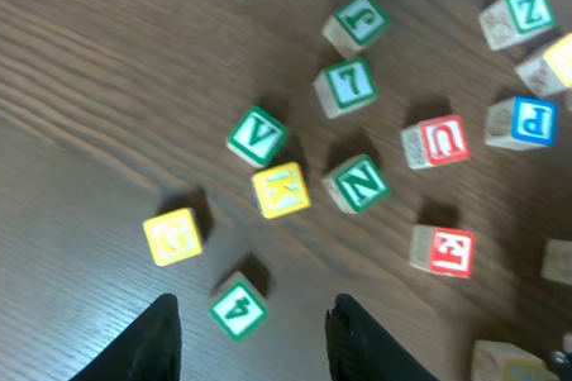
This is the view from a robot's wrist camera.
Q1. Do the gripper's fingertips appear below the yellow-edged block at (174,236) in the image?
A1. Yes.

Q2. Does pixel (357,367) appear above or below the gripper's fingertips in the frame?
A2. Below.

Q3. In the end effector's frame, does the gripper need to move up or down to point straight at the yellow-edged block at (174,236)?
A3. Down.

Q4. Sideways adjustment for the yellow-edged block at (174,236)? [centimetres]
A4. 4.8 cm left.

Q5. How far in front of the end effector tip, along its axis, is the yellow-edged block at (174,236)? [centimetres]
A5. 14.6 cm.

